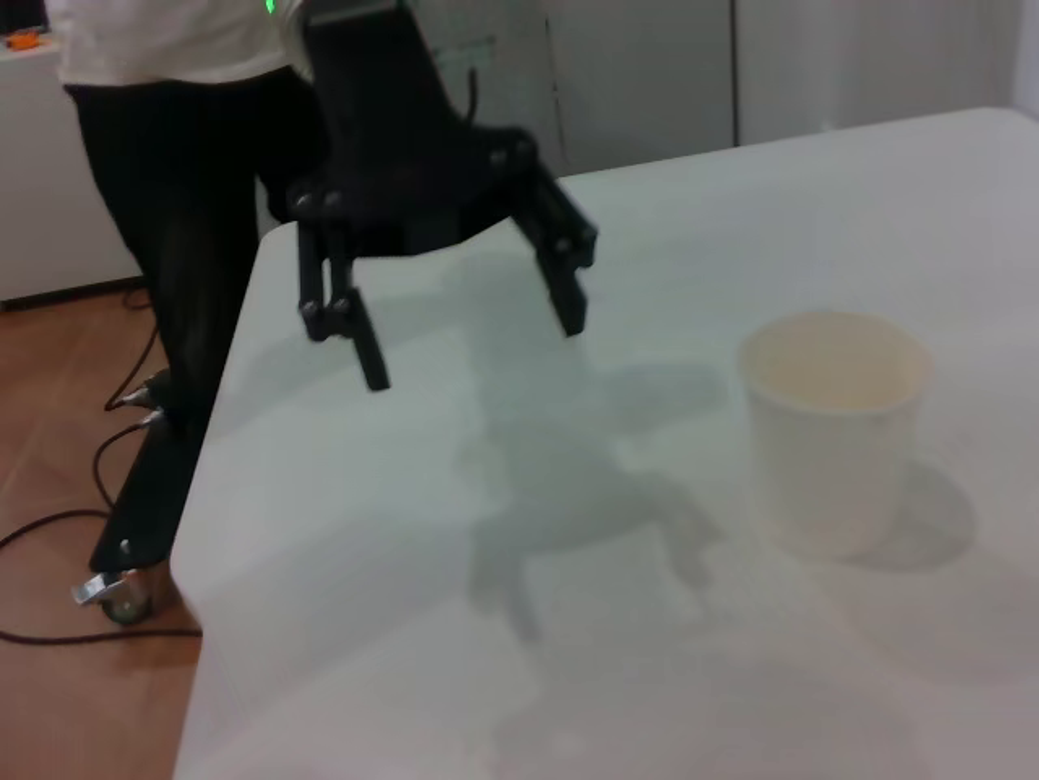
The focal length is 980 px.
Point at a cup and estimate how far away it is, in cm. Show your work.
Pixel: (835, 381)
Edges: (836, 312), (836, 558)
Size in pixels = 558 - 312 = 246 px
Actual size ≈ 10.3 cm
Distance from the camera = focal length × actual size / size in pixels = 980 × 10.3 / 246 = 41.0 cm
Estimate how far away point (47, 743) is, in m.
1.397
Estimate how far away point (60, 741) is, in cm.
139.6
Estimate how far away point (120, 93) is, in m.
1.201
